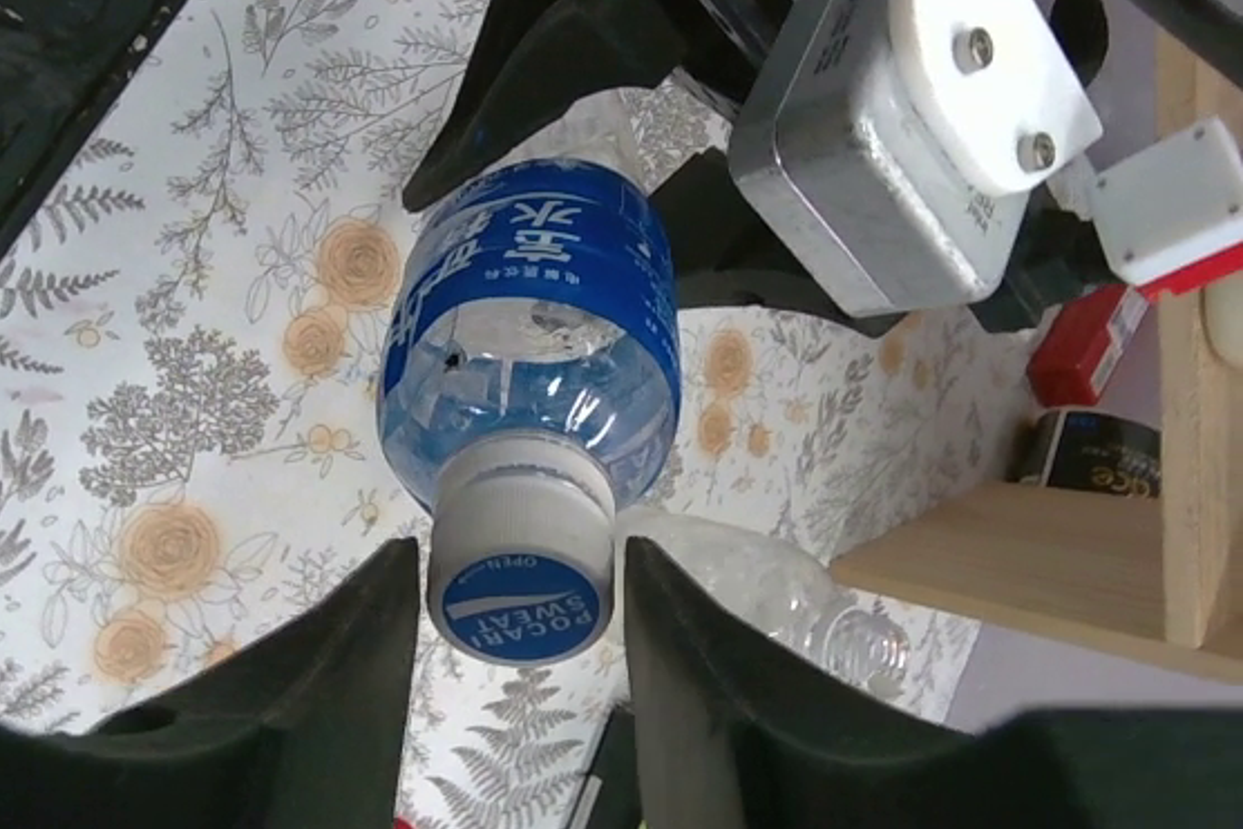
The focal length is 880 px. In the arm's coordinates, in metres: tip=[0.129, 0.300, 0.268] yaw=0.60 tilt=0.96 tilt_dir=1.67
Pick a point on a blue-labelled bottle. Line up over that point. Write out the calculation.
Blue-labelled bottle: at (530, 389)
Going straight down, the gripper lands at: (520, 558)
Gap right in the image ≈ 0.006 m
Gap up in the image ≈ 0.028 m
Image right, in the arm's axes = (cos(yaw), sin(yaw)) = (cos(0.60), sin(0.60)) = (0.825, 0.565)
Image up, in the arm's axes = (-sin(yaw), cos(yaw)) = (-0.565, 0.825)
Move = gap right × image right + gap up × image up = 0.006 × (0.825, 0.565) + 0.028 × (-0.565, 0.825) = (-0.011, 0.026) m
Target = tip + move = (0.129, 0.300) + (-0.011, 0.026) = (0.118, 0.326) m
Distance to move = √((-0.011)² + 0.026²) = 0.028 m
Lined up to begin with (within 0.02 m)? 0.028 ≥ 0.02, so no
